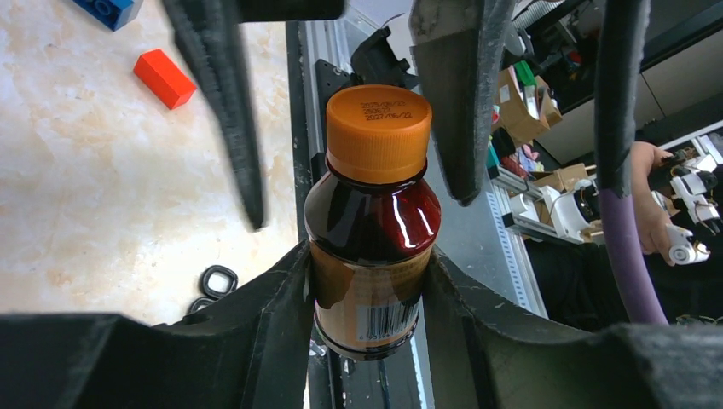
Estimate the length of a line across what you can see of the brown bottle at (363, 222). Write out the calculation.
Real span ≈ 4.2 cm
Edges: (306, 228), (440, 215)
Apparent span = sqrt((440 - 306)^2 + (228 - 215)^2) = 135 px
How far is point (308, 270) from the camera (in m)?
0.12
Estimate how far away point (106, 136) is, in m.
0.32
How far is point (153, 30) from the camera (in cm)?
39.8
